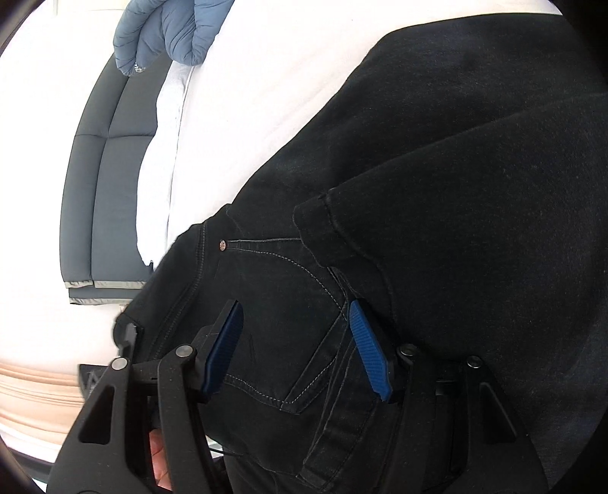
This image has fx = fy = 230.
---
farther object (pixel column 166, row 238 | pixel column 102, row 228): Pixel column 102, row 228
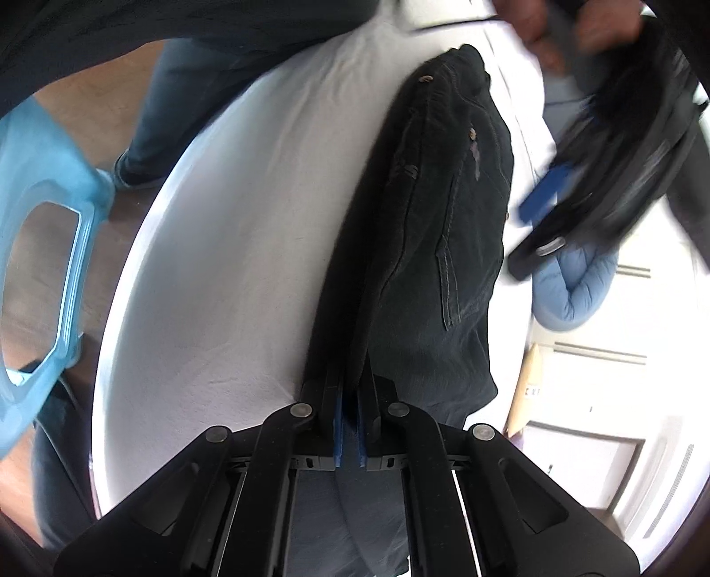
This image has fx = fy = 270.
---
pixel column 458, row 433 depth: 7 cm
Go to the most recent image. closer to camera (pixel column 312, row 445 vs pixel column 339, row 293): Pixel column 312, row 445
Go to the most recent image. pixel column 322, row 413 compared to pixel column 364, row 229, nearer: Pixel column 322, row 413
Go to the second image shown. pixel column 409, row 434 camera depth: 7 cm
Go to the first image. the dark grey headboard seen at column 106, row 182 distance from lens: 98 cm
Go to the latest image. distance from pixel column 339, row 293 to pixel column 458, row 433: 9 cm
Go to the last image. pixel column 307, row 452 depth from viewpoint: 7 cm
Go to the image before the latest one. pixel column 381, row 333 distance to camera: 9 cm
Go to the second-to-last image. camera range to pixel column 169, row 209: 77 cm
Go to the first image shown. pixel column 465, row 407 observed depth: 5 cm
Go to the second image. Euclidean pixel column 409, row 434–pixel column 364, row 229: 11 cm
